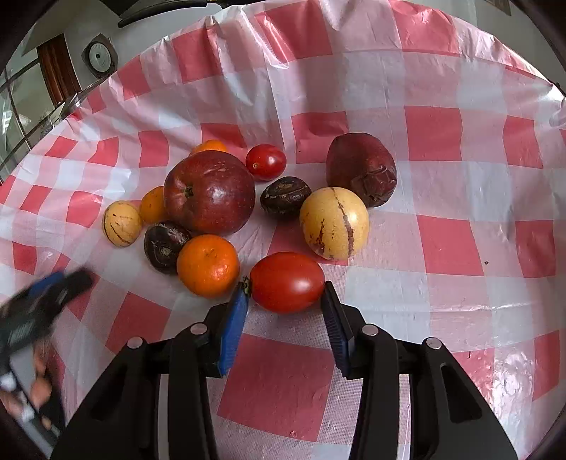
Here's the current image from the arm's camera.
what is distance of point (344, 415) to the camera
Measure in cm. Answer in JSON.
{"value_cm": 8.1}

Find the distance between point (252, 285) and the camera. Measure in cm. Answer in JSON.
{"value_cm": 11.4}

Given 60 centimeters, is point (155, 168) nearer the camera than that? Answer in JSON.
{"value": true}

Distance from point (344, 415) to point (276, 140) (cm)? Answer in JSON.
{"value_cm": 23.3}

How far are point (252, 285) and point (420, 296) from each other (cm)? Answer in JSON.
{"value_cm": 10.5}

